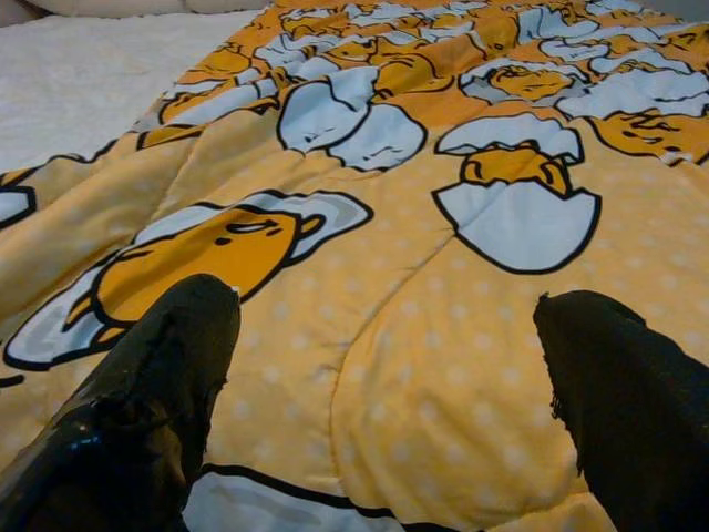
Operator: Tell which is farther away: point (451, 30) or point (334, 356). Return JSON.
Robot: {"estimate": "point (451, 30)"}
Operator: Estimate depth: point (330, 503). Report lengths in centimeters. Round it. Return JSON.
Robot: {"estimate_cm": 26}
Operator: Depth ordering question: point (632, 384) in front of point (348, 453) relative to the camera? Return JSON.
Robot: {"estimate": true}
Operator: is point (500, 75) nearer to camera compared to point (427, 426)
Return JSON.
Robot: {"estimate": false}
